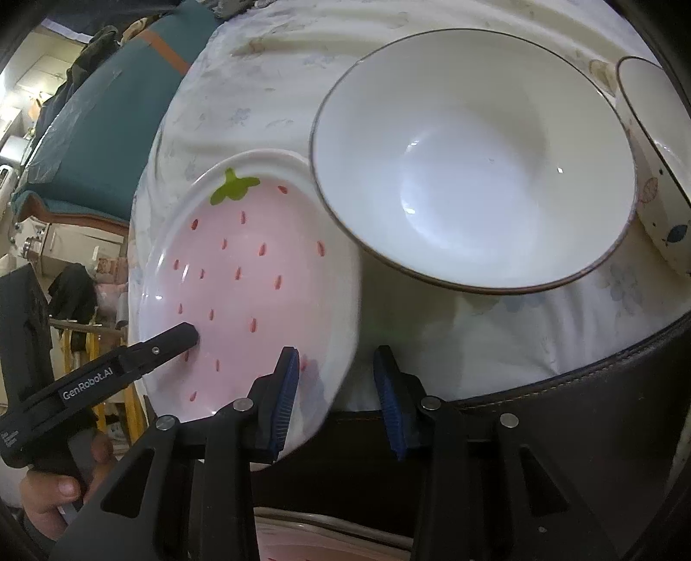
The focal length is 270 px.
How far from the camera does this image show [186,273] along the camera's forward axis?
0.19 m

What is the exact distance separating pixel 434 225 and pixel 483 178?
0.04 metres

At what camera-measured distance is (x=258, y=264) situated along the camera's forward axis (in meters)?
0.15

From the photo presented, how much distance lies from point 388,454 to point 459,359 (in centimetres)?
5.3

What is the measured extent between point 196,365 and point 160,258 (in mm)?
96

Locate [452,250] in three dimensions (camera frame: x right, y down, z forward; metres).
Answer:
(0.050, -0.016, 0.105)

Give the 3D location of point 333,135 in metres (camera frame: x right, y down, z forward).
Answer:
(-0.001, -0.055, 0.085)

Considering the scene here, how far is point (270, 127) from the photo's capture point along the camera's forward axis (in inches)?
6.89

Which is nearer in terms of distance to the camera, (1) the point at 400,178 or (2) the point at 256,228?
(1) the point at 400,178

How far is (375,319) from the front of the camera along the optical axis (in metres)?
0.12

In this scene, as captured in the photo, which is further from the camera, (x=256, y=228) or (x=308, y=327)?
(x=256, y=228)

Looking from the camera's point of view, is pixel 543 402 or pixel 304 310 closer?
pixel 543 402

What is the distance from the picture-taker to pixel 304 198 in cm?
13.4

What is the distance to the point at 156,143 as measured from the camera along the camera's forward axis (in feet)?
0.92

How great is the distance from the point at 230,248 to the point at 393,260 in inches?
5.44

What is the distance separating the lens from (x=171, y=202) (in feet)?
0.75

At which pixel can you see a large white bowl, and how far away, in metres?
(471, 164), 0.105 metres

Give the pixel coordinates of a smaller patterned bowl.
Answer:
(661, 173)

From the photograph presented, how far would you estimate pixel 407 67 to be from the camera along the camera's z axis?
0.08 m
